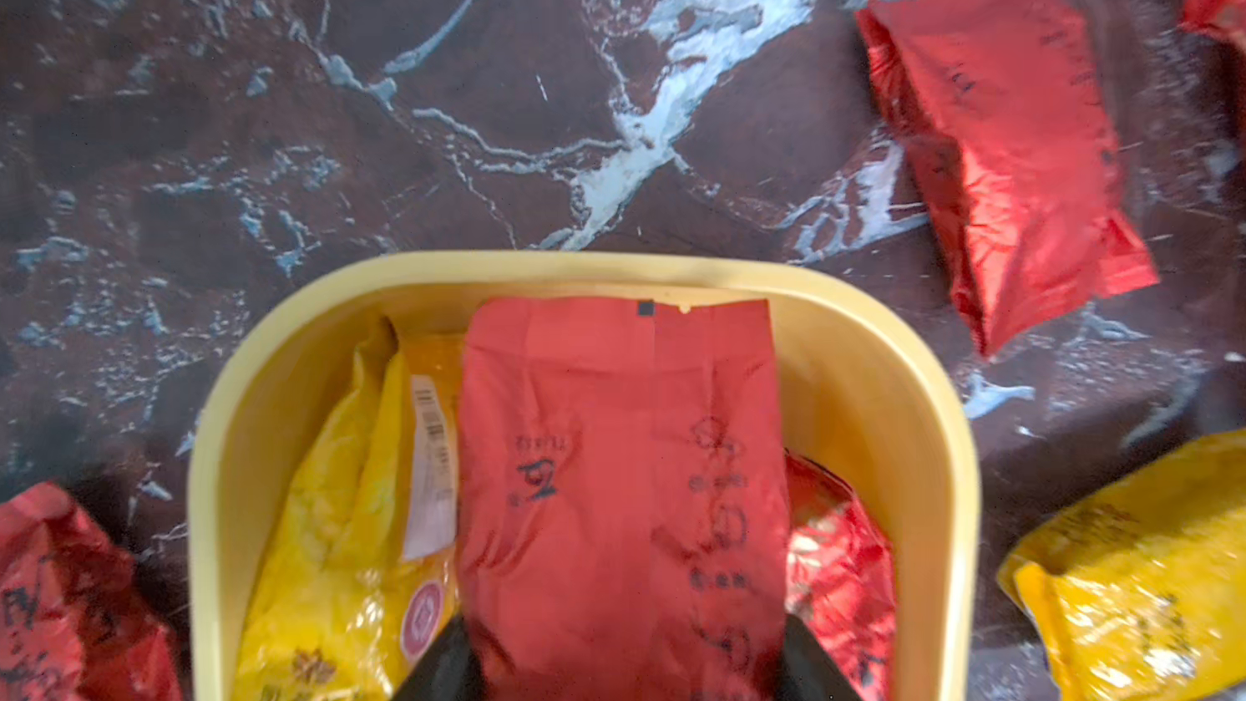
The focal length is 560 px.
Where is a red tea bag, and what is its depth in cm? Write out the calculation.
Position in the image: (625, 503)
Edge pixels: (458, 561), (784, 557)
Span in pixels = sqrt((784 - 458)^2 + (561 - 557)^2) = 326 px
Physical span ≈ 5.2 cm
Depth = focal length * physical span / span in pixels = 560 * 5.2 / 326 = 8.9 cm
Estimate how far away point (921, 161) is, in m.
0.170
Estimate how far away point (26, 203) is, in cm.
16.9
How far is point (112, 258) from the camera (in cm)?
17.2
